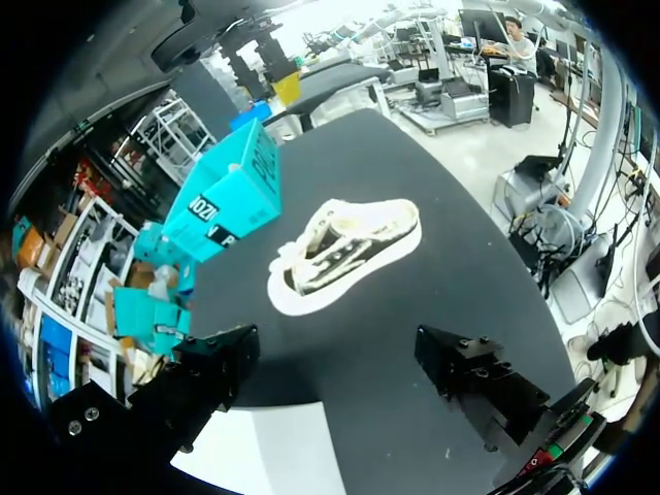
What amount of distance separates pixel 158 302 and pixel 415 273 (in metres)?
1.444

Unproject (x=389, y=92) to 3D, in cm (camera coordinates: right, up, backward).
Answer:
(74.8, 230.8, -241.9)

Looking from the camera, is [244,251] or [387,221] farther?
[244,251]

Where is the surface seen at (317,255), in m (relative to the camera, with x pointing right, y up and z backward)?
(-0.026, -0.002, -0.284)

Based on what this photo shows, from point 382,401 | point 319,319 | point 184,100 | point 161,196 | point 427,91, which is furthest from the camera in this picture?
point 161,196

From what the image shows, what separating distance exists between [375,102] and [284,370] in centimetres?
151.8

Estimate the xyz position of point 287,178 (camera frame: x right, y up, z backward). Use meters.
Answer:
(-0.138, 0.209, -0.571)

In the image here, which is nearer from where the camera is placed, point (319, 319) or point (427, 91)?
point (319, 319)

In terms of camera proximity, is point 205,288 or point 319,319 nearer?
point 319,319

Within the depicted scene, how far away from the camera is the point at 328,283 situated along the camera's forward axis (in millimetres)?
298

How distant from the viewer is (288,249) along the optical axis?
1.031 ft

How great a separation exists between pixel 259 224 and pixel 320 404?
1.324 ft

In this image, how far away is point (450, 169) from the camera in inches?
51.49

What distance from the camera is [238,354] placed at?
0.258 feet

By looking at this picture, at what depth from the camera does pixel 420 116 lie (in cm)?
166.9

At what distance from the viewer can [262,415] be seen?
0.869 ft

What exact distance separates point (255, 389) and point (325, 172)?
0.493 metres

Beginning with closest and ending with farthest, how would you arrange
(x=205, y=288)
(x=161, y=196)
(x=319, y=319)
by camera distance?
(x=319, y=319) < (x=205, y=288) < (x=161, y=196)

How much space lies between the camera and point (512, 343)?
0.195 m

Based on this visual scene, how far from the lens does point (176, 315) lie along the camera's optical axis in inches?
43.77

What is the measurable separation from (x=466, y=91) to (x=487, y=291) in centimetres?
206.4

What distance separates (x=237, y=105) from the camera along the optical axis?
1.337m

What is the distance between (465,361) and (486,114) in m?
2.362
